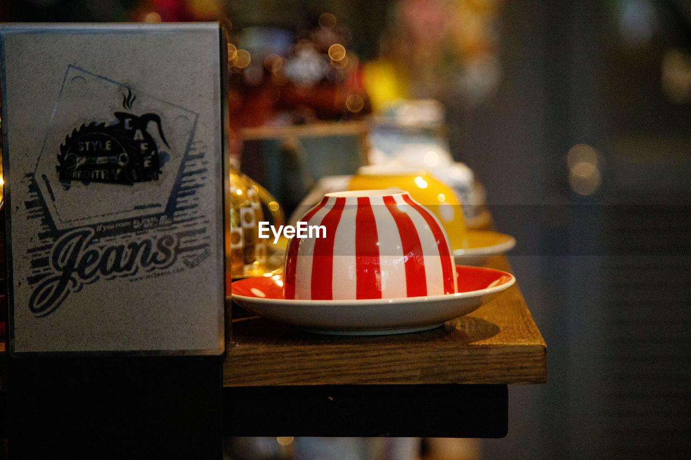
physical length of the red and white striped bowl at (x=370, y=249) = 0.087 m
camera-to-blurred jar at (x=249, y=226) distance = 0.646 m
